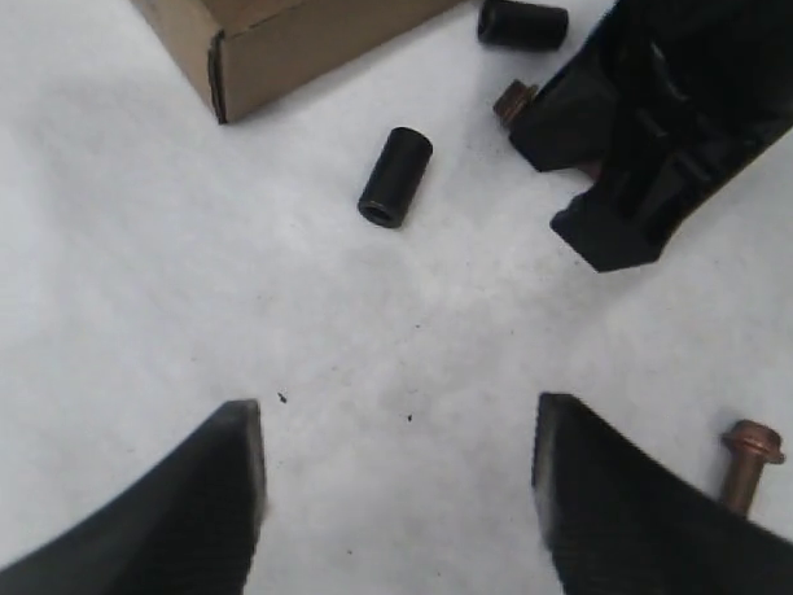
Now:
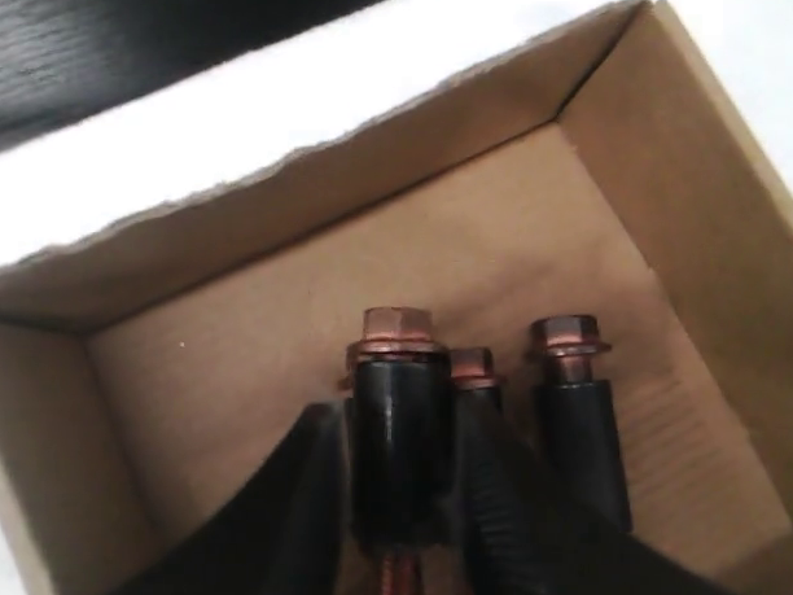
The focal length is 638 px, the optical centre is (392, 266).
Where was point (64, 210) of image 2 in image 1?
out of view
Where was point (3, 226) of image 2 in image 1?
out of view
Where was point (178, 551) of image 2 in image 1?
on the gripper
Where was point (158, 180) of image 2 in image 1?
out of view
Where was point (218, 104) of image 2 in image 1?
out of view
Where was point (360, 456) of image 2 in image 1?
moved
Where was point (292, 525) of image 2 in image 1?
on the gripper
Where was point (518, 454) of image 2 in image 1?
on the gripper
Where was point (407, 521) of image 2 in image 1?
out of view
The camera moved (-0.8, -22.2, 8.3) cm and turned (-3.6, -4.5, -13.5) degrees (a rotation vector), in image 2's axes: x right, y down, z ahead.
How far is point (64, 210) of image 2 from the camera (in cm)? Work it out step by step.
In image 1: out of view, so can't triangulate
Depth ~ 14.6 cm
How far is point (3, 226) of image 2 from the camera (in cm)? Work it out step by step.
In image 1: out of view, so can't triangulate
Depth ~ 14.4 cm
